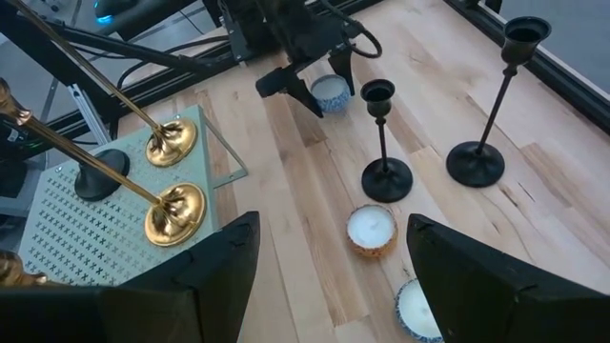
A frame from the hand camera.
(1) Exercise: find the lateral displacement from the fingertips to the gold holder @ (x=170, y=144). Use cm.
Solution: 16.4 cm to the left
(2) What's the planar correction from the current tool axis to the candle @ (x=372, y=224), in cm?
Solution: 6.8 cm to the right, 13.1 cm down
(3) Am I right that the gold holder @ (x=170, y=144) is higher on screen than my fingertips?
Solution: yes
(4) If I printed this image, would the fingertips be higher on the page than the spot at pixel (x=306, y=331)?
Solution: yes
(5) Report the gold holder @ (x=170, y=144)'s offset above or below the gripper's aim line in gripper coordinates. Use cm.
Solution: 3.5 cm down
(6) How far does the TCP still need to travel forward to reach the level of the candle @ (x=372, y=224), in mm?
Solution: 227 mm
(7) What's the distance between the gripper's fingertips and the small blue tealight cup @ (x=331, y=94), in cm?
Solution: 40.6 cm
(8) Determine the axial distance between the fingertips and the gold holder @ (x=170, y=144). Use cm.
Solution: 23.8 cm
